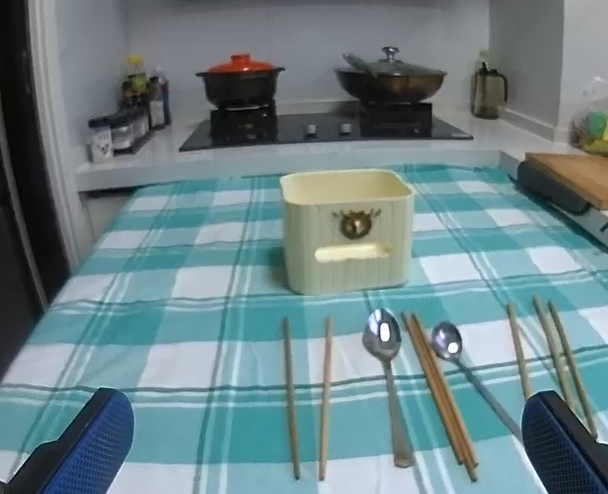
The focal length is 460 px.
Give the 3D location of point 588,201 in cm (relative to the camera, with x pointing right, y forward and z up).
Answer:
(48.8, 69.4, 8.2)

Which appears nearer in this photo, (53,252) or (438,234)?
(438,234)

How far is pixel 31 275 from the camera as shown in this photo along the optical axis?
103.4cm

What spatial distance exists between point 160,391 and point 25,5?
0.87 m

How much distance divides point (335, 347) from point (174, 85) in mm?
1278

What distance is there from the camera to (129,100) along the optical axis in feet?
4.33

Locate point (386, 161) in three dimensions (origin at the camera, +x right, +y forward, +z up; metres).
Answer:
(0.187, 1.045, 0.197)

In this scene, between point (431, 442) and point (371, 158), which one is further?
point (371, 158)

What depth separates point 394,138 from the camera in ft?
3.73

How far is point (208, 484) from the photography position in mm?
327

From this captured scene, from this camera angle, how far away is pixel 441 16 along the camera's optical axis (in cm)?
142.5

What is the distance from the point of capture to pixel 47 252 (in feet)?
3.32

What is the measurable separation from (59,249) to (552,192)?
42.90 inches

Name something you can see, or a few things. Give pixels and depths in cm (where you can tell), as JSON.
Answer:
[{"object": "glass-lidded wok", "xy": [389, 80]}, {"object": "red-lidded pot", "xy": [242, 77], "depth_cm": 116.8}]

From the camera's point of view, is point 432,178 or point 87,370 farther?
point 432,178

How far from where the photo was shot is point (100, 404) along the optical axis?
0.10 metres

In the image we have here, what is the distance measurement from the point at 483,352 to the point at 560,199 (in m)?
0.47

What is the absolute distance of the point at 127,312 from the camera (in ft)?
1.85
